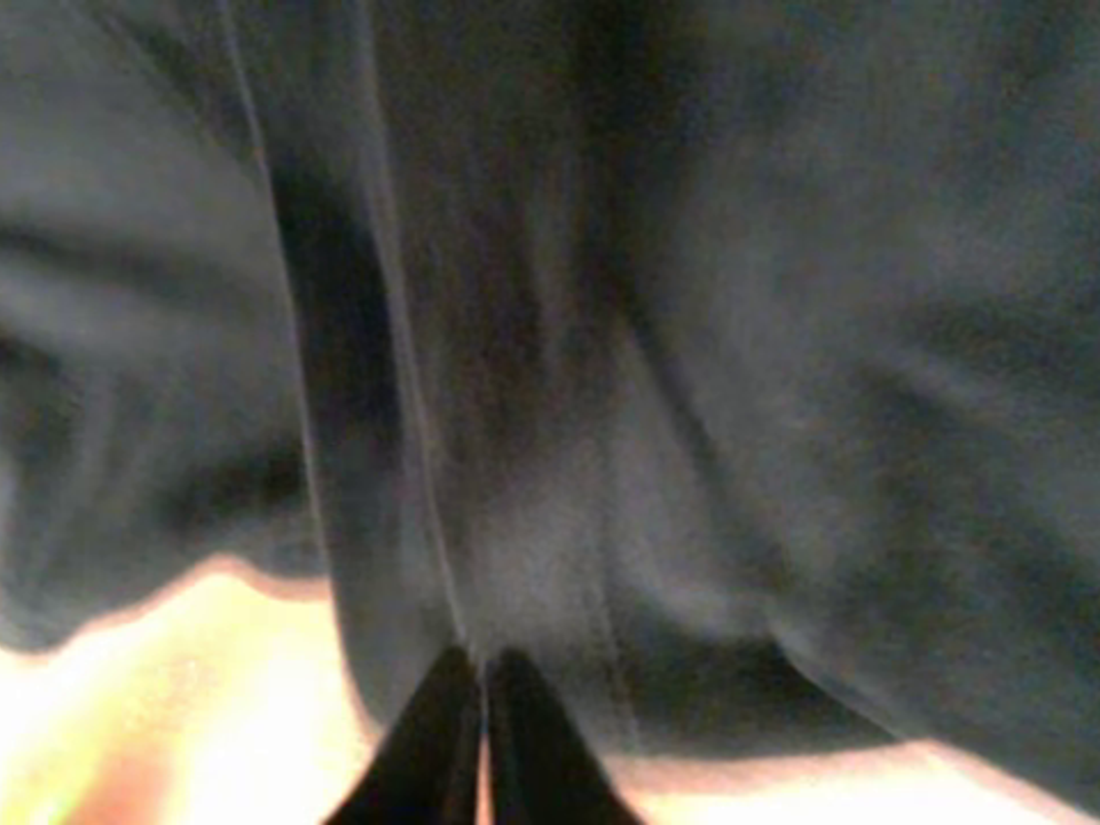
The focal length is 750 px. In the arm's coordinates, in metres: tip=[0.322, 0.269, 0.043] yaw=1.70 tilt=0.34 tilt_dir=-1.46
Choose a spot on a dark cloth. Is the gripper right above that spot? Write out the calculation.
Dark cloth: pixel (709, 287)
Going straight down, the gripper lands at: (542, 556)
Offset right in the image ≈ 0.020 m
Offset up in the image ≈ 0.046 m
Image right, in the arm's axes = (cos(yaw), sin(yaw)) = (cos(1.70), sin(1.70)) = (-0.129, 0.992)
Image up, in the arm's axes = (-sin(yaw), cos(yaw)) = (-0.992, -0.129)
Move = offset right * image right + offset up * image up = 0.020 * (-0.129, 0.992) + 0.046 * (-0.992, -0.129) = (-0.048, 0.014) m
New position = tip + move = (0.322, 0.269) + (-0.048, 0.014) = (0.274, 0.283) m
Length of the move = sqrt((-0.048)^2 + 0.014^2) = 0.050 m
Lined up (within 0.02 m)? 0.050 >= 0.02, so no
